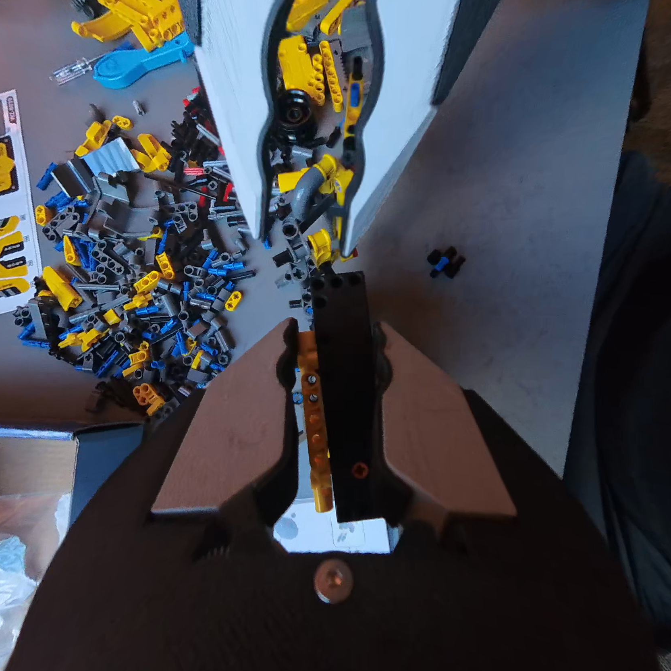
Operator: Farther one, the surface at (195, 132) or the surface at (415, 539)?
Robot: the surface at (195, 132)
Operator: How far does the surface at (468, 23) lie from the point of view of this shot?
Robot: ~10.1 cm
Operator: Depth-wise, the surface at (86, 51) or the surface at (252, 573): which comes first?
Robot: the surface at (252, 573)
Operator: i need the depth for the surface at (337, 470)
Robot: ~12.7 cm
